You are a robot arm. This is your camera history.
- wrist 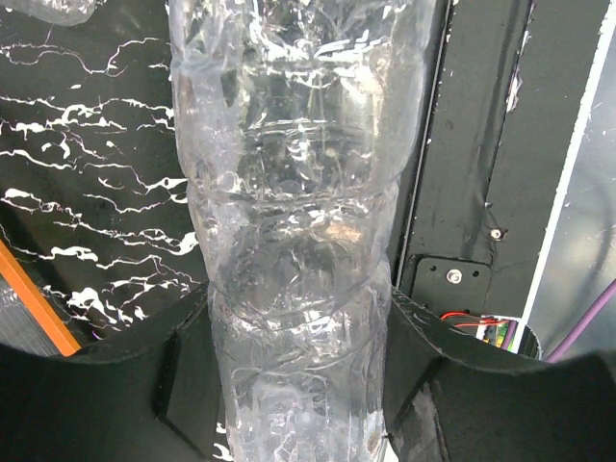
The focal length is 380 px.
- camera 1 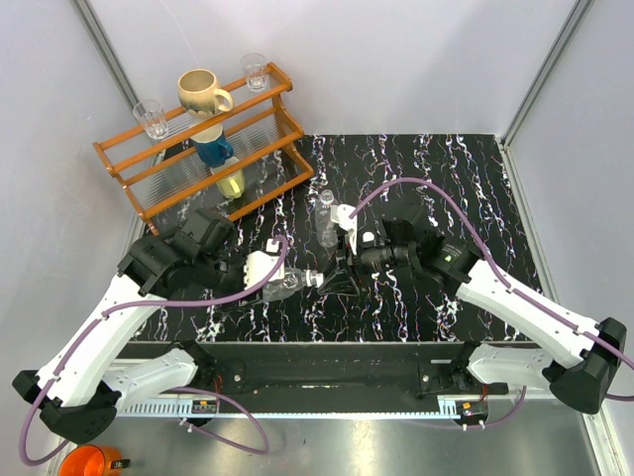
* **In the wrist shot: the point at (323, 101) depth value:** 8.9cm
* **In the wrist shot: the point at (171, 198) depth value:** 37.2cm
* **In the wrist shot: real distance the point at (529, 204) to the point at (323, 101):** 31.8cm
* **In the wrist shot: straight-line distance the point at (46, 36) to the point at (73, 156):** 11.0cm
